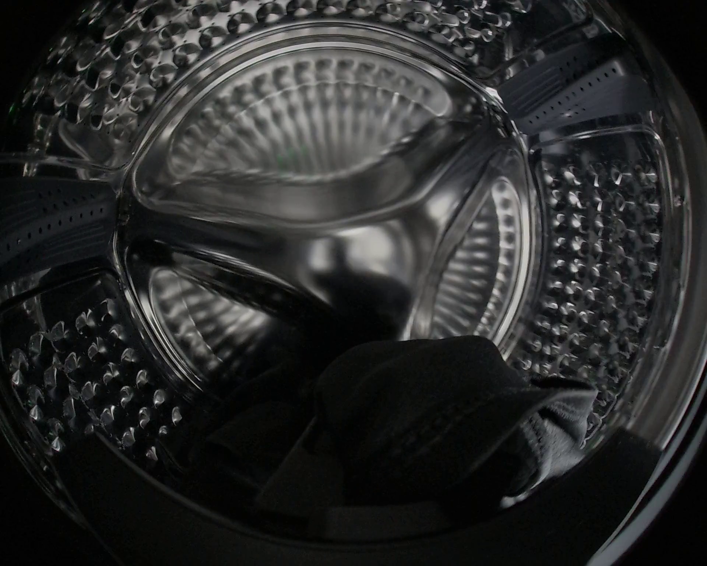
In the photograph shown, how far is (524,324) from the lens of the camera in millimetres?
212

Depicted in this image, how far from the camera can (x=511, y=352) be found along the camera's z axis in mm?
219
